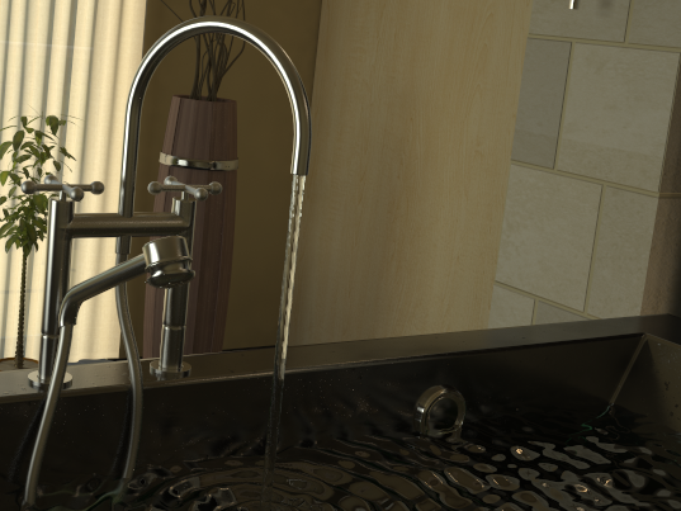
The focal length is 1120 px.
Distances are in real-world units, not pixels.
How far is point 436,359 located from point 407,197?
2008 millimetres

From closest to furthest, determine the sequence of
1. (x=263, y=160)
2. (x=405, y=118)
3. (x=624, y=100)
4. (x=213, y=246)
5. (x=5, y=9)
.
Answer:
(x=624, y=100) < (x=213, y=246) < (x=5, y=9) < (x=405, y=118) < (x=263, y=160)

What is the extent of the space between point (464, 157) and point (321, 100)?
2.63 ft

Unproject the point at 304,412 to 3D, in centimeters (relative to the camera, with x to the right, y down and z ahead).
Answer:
(-5, 22, 155)

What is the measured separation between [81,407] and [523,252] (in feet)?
5.32

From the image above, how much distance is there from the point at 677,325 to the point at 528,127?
0.85 m

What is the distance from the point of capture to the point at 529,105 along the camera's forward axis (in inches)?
108

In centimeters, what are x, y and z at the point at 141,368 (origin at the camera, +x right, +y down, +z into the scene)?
(-26, 15, 145)

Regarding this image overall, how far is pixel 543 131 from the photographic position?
2703mm

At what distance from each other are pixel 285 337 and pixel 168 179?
298 millimetres

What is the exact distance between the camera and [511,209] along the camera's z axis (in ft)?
9.18

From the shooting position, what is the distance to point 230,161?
304 cm

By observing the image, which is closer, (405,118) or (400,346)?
(400,346)

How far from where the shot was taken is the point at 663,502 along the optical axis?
1.51m

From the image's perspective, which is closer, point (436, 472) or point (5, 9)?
point (436, 472)

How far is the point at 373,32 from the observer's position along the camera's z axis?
3770 millimetres

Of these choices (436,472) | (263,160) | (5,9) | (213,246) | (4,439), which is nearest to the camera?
(4,439)

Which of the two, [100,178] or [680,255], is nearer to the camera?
[680,255]

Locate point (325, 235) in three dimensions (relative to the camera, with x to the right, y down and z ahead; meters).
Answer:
(-0.06, -0.07, 4.04)

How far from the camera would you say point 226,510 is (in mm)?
1334

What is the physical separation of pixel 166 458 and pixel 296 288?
2773mm

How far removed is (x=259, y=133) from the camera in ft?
13.1

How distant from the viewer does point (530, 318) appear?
2.76 metres
